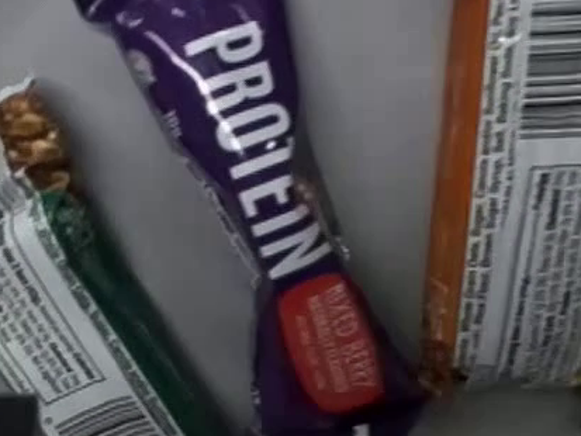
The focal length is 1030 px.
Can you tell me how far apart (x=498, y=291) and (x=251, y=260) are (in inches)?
2.27

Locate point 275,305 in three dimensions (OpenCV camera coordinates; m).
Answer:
(-0.004, 0.020, 0.237)

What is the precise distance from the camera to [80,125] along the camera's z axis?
25.9 centimetres

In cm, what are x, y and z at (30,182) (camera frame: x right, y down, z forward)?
(-6.3, -0.9, 24.5)

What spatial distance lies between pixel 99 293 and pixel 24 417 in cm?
11.4

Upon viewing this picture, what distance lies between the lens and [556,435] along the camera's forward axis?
29.3cm

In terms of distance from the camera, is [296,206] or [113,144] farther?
[113,144]

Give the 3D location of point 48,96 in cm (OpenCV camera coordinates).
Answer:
(-6.1, -3.1, 25.6)

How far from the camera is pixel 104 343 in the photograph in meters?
0.26

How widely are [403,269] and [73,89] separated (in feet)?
0.32

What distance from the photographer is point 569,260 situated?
0.25 metres

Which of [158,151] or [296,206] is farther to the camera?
[158,151]

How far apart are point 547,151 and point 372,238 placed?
0.169 feet

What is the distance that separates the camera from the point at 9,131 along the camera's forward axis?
24.5 cm

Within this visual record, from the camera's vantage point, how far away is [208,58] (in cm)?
23.1

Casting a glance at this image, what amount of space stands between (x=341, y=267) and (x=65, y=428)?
0.281 ft

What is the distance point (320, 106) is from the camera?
26.1 cm

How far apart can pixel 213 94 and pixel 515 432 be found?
13.2cm

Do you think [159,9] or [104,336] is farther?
[104,336]

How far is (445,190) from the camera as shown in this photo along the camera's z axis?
25.1 centimetres

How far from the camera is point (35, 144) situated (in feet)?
0.80
